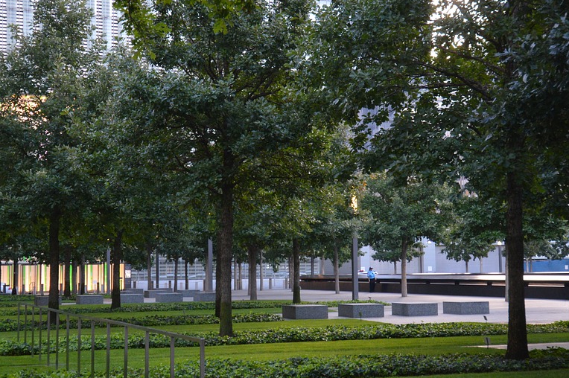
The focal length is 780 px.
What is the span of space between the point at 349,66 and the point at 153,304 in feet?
80.7

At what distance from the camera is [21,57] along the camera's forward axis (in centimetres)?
2521

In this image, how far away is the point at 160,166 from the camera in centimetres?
1930

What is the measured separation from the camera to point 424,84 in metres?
15.6

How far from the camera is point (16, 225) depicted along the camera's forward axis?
2406 centimetres

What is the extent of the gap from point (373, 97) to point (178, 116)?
5535mm

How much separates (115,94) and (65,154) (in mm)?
4405

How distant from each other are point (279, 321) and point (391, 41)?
13737 millimetres

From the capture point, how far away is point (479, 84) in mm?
15209

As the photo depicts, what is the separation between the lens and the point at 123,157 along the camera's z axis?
19.2 meters

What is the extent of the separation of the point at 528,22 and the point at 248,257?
37.8 metres

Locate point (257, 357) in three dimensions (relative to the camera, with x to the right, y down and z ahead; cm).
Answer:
(-53, 326, 1510)

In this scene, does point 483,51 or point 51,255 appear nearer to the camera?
point 483,51

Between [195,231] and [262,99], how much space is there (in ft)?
66.2

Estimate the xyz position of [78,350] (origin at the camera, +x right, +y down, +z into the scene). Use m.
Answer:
(-3.29, 2.58, 12.40)

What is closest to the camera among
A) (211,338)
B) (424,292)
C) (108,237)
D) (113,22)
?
(211,338)

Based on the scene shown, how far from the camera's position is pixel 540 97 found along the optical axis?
9879 mm

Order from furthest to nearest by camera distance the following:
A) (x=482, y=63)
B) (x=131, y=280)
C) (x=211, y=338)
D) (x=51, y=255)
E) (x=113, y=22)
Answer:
1. (x=131, y=280)
2. (x=113, y=22)
3. (x=51, y=255)
4. (x=211, y=338)
5. (x=482, y=63)

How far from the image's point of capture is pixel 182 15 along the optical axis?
61.1 feet

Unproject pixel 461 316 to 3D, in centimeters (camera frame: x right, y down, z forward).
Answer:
(630, 456, 2806)

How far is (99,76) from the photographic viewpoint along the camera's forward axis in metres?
25.2

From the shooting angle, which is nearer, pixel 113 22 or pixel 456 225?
pixel 456 225
